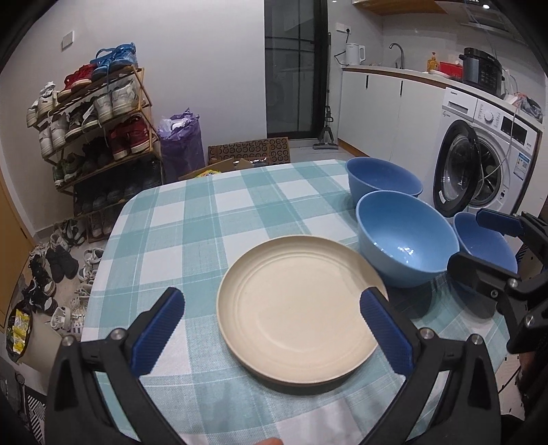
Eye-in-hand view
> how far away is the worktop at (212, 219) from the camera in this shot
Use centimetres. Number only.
40.0
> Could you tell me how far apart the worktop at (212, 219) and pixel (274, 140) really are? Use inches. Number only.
38.7
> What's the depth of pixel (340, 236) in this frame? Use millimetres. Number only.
359
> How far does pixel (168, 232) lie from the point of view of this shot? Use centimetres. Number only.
37.2
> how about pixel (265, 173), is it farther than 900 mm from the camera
no
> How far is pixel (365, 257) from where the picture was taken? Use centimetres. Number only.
25.0
